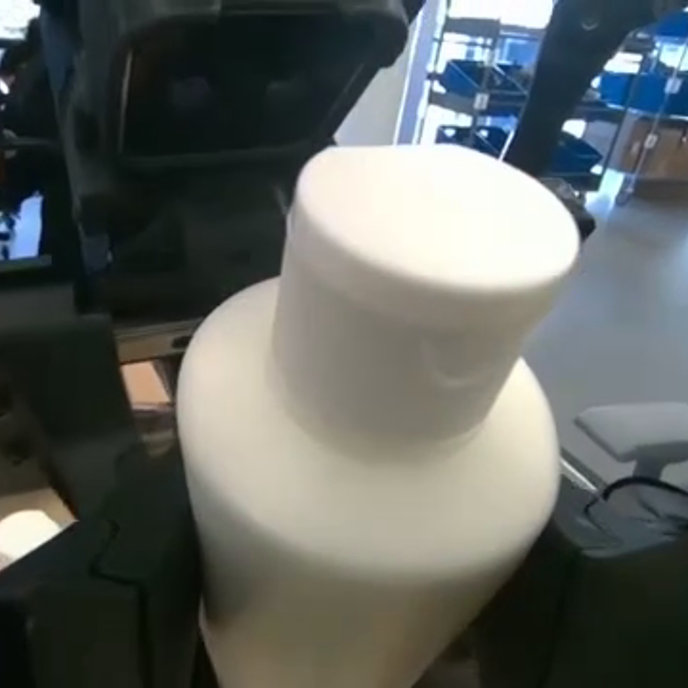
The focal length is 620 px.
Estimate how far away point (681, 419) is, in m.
0.884
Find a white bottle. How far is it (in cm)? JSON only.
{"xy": [367, 430], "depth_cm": 6.7}
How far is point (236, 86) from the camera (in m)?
0.121
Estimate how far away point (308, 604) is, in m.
0.075
